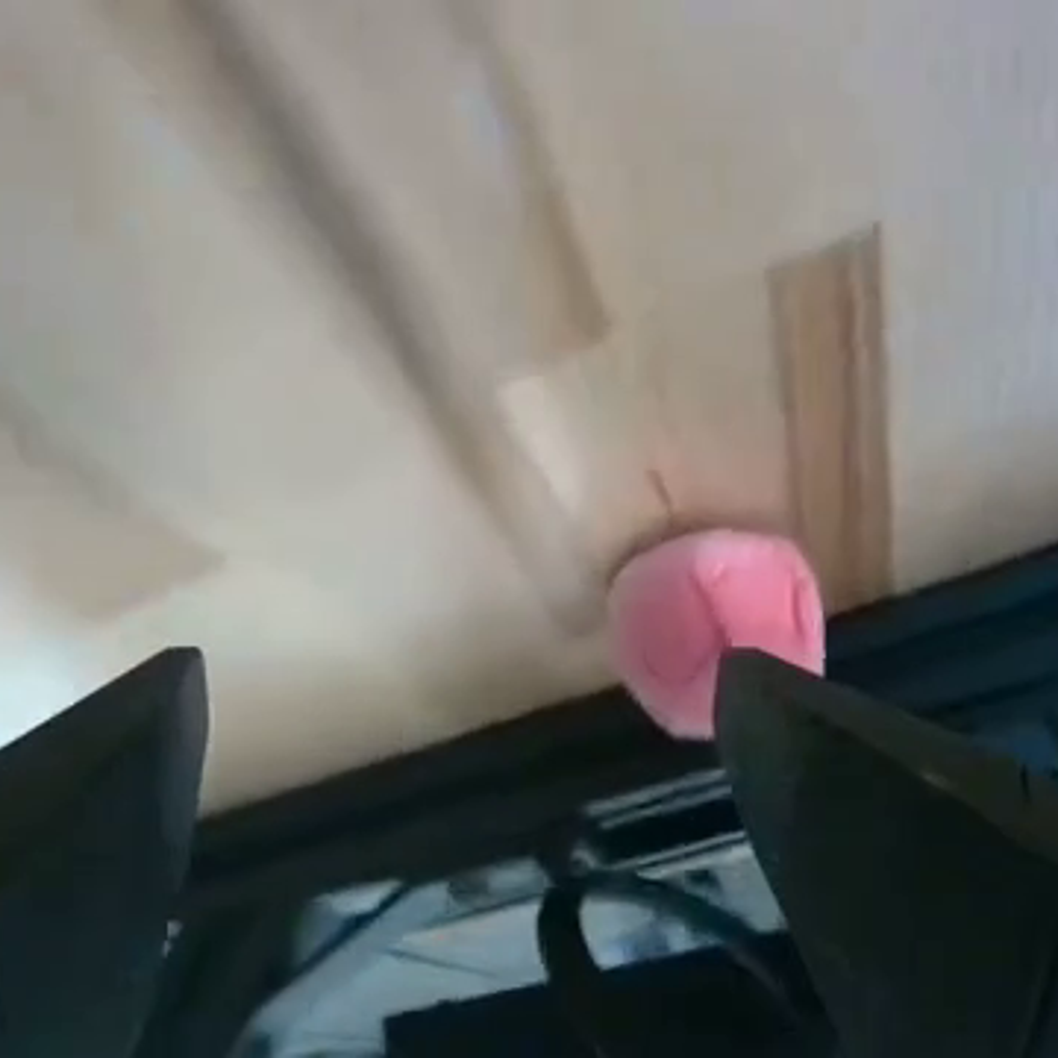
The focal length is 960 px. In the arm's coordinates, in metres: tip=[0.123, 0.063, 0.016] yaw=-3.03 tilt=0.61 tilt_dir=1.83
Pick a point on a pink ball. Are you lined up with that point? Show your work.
Pink ball: at (718, 592)
Spot straight below the gripper: (456, 490)
Error right in the picture ~ 0.037 m
Error up in the picture ~ -0.015 m
Picture right, in the arm's axes = (cos(yaw), sin(yaw)) = (cos(-3.03), sin(-3.03)) = (-0.994, -0.111)
Picture up, in the arm's axes = (-sin(yaw), cos(yaw)) = (0.111, -0.994)
Move = error right * picture right + error up * picture up = 0.037 * (-0.994, -0.111) + (-0.015) * (0.111, -0.994) = (-0.038, 0.011) m
Goal = tip + move = (0.123, 0.063) + (-0.038, 0.011) = (0.085, 0.074) m
Distance to move = sqrt((-0.038)**2 + 0.011**2) = 0.040 m
Lined up (within 0.02 m)? 0.040 >= 0.02, so no
